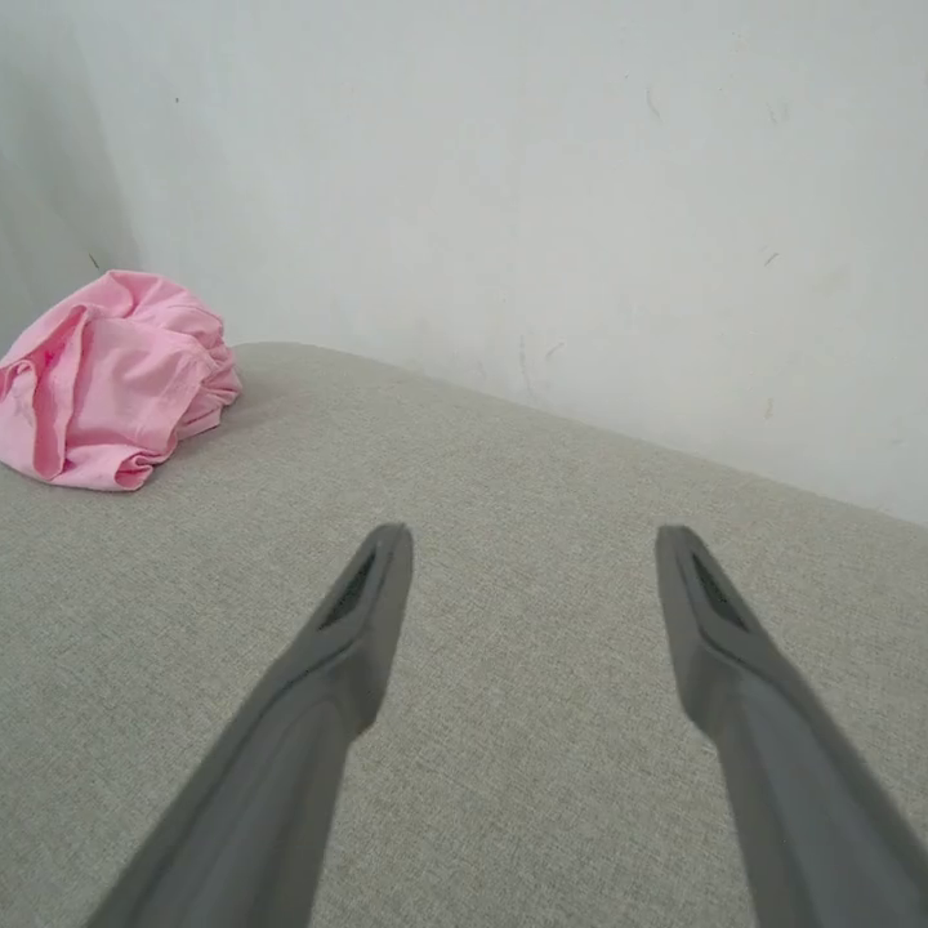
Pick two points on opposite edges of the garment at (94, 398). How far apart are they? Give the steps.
Actual size ≈ 16.2 cm
Edges: (9, 466), (208, 308)
Size in the image = √((208 - 9)² + (466 - 308)²) = 254 px
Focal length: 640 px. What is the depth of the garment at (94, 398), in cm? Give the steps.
Distance = focal length · actual size / size in the image = 640 · 16.2 / 254 = 40.8 cm
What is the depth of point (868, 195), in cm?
45.8
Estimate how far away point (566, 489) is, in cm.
40.5
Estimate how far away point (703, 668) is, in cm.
8.2
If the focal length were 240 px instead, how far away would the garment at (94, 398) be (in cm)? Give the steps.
Distance = focal length · actual size / size in the image = 240 · 16.2 / 254 = 15.3 cm
